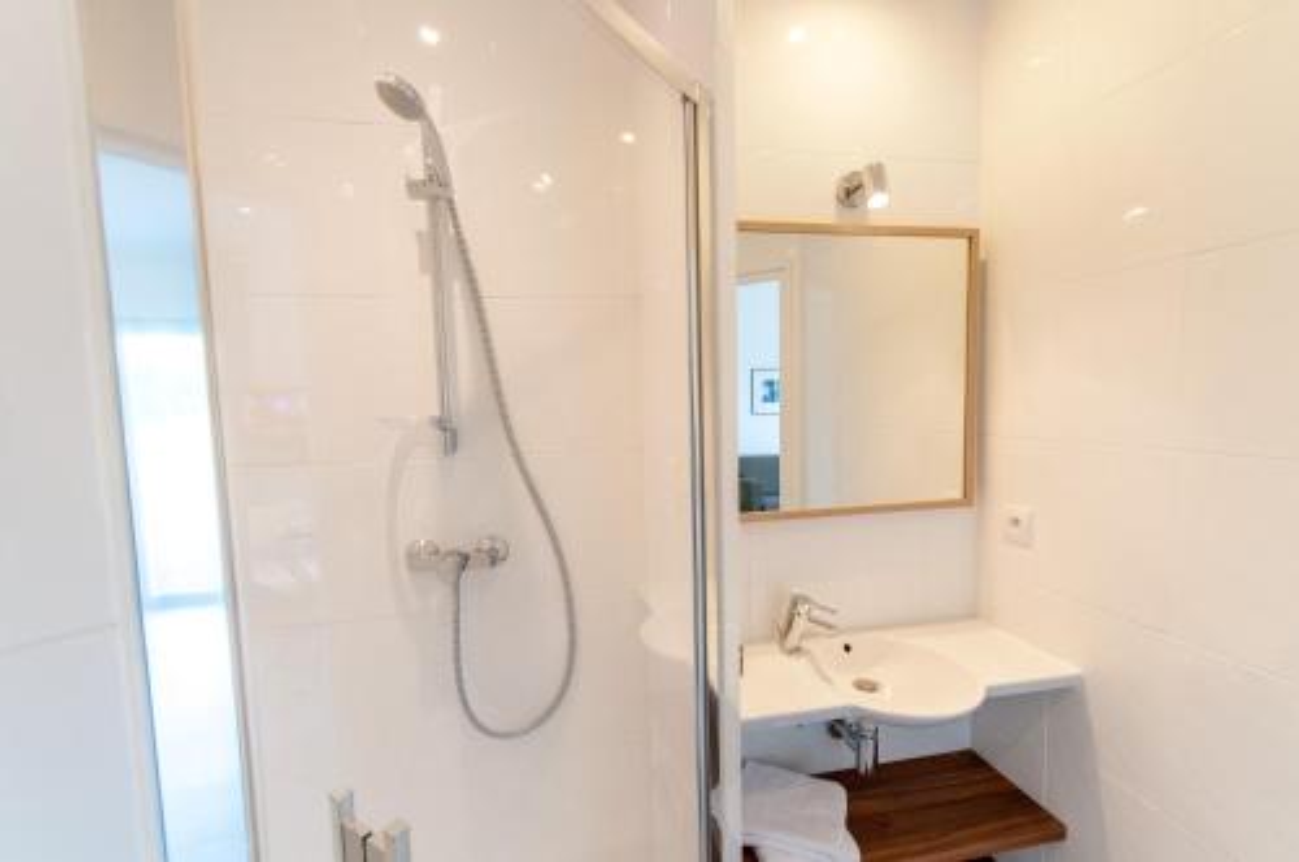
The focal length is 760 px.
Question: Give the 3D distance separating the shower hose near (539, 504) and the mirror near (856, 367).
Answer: Approximately 2.7 feet.

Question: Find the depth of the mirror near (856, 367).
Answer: Approximately 5.9 feet.

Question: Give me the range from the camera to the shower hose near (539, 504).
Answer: Approximately 5.3 feet.

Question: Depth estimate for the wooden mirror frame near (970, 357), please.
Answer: Approximately 6.0 feet.

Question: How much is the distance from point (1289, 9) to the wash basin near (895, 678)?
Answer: Approximately 4.6 feet.

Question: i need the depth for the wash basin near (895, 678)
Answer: Approximately 5.6 feet.

